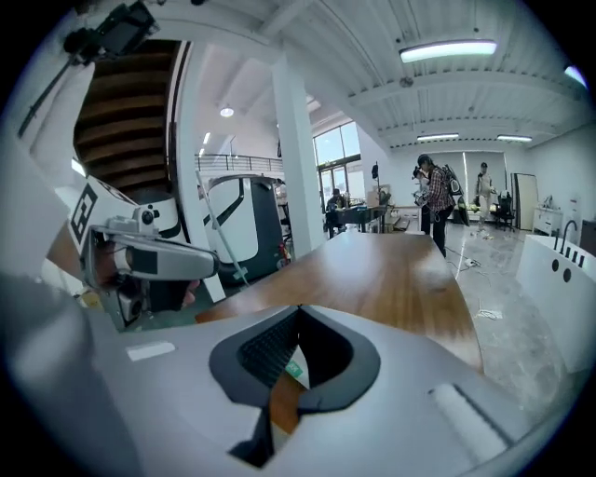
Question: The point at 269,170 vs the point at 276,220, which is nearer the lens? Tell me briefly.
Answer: The point at 276,220, it seems.

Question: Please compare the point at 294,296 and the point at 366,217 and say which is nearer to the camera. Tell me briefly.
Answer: That's the point at 294,296.

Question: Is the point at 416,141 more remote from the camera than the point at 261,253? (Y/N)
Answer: Y

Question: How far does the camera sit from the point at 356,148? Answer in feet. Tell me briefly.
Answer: It's roughly 17.8 feet from the lens.

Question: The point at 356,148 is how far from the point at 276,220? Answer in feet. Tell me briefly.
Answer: I'd say 20.1 feet.

